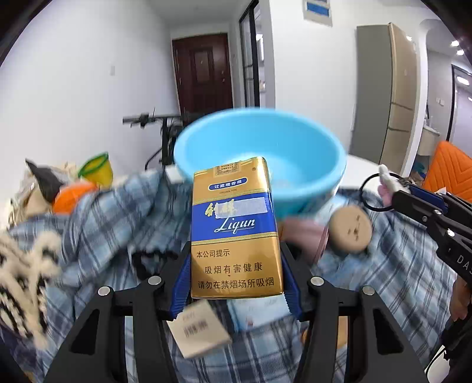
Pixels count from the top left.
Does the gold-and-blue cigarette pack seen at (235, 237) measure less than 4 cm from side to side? no
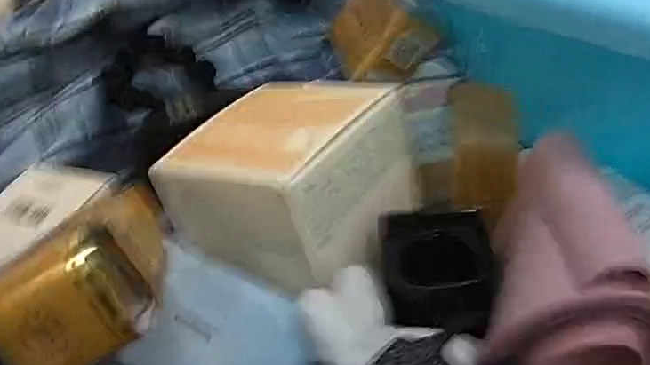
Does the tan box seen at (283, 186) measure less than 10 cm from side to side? yes
